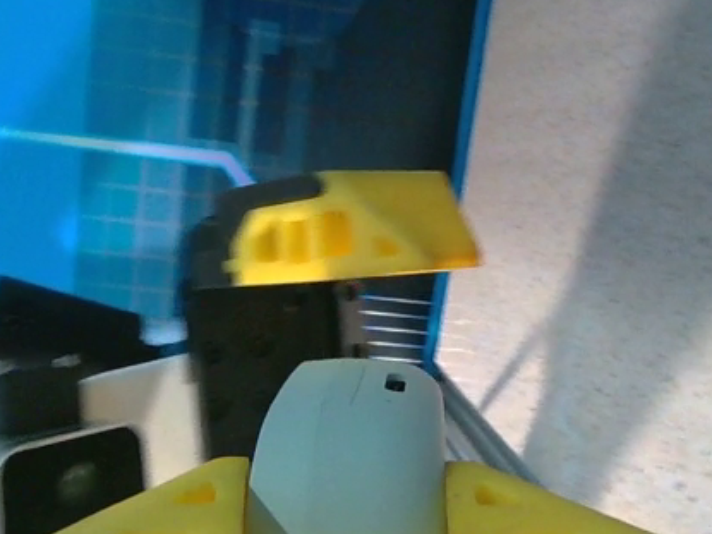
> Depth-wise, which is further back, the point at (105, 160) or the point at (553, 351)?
the point at (105, 160)
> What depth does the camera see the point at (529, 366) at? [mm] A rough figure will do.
521 mm
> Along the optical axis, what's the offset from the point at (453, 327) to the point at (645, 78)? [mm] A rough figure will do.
-295 mm
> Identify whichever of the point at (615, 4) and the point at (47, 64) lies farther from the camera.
the point at (47, 64)
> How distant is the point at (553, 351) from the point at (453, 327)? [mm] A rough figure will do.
220 mm
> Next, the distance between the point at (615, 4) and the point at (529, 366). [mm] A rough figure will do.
266 mm
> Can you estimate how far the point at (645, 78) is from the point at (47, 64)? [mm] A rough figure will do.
586 mm
